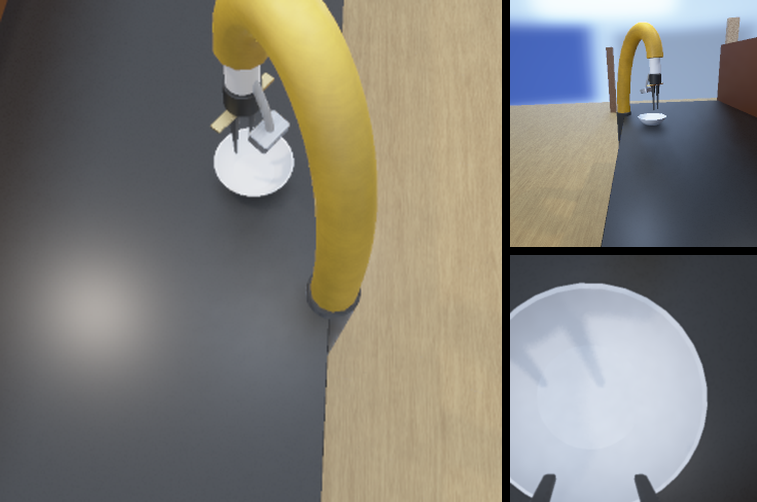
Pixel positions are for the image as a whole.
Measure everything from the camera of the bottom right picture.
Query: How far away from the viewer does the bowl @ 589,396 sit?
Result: 14.9 cm
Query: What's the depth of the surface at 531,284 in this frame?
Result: 13.7 cm
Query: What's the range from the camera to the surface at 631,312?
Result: 12.3 cm
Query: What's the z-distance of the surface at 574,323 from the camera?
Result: 13.0 cm
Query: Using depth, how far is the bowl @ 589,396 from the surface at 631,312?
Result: 6.4 cm
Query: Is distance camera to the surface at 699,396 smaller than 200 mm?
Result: yes
